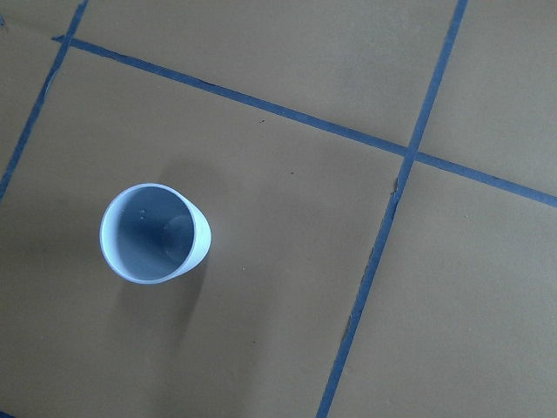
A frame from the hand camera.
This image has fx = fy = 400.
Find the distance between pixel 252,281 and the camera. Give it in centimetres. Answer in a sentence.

Relative to the camera, pixel 252,281 sits at a depth of 41.1 centimetres.

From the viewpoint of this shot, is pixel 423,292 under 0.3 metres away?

no

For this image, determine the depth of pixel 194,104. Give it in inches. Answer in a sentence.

Pixel 194,104 lies at roughly 17.2 inches from the camera.

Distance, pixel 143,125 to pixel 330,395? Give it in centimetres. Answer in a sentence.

The vector from pixel 143,125 to pixel 330,395 has a length of 34.0 centimetres.

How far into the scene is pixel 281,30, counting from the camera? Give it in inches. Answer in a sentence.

From the lens, pixel 281,30 is about 17.3 inches away.

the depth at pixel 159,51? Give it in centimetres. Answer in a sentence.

Pixel 159,51 is at a depth of 44.5 centimetres.

